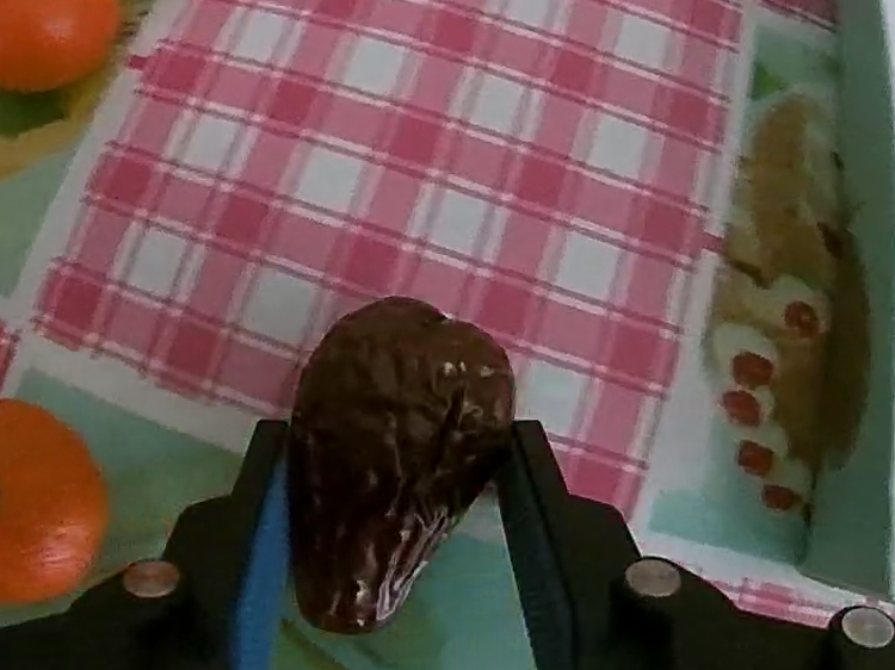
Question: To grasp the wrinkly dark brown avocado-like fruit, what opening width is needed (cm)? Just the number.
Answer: 3.0

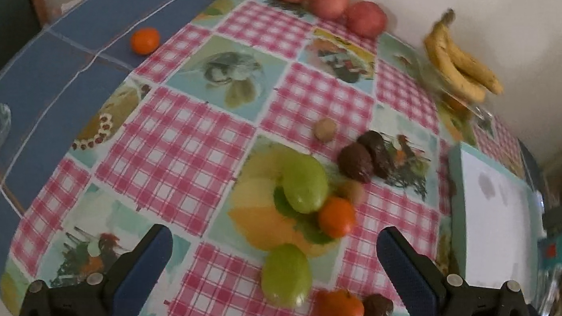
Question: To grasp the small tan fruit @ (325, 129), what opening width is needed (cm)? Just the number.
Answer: 2.7

